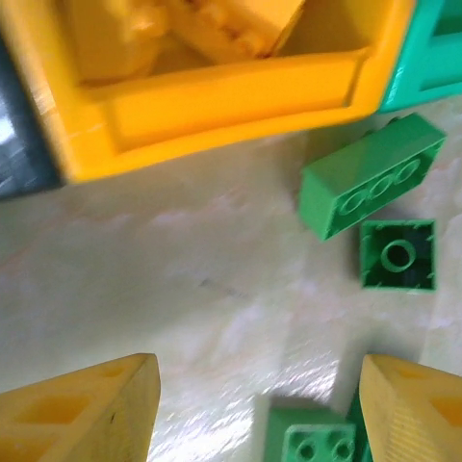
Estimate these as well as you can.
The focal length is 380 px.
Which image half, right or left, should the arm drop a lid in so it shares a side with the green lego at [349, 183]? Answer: right
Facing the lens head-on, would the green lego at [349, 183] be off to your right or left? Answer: left
